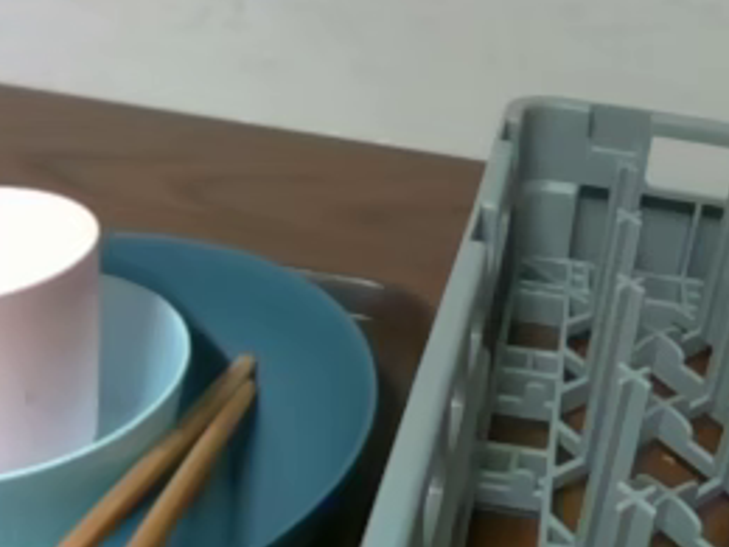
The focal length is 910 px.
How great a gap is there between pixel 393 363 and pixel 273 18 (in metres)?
0.301

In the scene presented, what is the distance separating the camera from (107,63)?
2.189 ft

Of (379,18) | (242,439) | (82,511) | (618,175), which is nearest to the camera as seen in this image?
(82,511)

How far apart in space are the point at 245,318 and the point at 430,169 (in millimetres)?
253

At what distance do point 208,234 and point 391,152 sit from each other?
15.9cm

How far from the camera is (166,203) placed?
0.546 m

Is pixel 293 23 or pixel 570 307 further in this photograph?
pixel 293 23

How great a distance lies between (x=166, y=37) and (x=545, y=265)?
1.101 feet

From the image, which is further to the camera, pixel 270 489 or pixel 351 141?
pixel 351 141

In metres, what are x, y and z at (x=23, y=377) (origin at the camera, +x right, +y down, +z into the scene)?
(-0.097, 0.031, 0.292)

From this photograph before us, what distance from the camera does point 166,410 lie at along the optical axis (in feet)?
1.004

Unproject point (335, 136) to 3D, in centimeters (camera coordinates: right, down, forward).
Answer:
(-1.7, -9.3, 64.2)

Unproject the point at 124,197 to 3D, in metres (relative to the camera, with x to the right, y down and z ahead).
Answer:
(-0.130, -0.042, 0.551)

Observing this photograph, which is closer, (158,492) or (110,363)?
(158,492)

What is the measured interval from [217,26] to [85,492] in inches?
16.27

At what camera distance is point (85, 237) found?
31.0cm

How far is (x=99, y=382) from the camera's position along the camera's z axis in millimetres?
347

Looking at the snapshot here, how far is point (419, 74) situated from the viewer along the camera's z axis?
610 millimetres

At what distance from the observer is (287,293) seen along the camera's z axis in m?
0.373

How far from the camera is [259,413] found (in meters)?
0.358

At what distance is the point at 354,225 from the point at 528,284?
0.134m

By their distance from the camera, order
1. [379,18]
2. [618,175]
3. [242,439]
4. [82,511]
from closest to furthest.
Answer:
[82,511], [242,439], [618,175], [379,18]

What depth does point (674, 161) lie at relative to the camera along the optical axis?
58.3 centimetres
